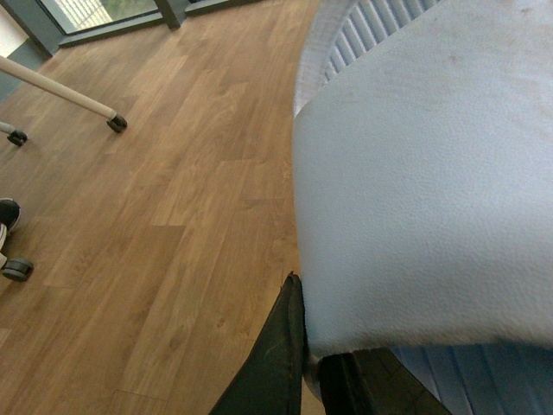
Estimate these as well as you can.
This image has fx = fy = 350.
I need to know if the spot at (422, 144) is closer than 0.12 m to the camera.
yes

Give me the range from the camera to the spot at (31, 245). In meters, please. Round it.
0.88 m

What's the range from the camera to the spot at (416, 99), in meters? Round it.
0.07 m

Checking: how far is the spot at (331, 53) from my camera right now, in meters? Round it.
0.13 m

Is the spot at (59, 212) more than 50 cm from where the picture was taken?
yes

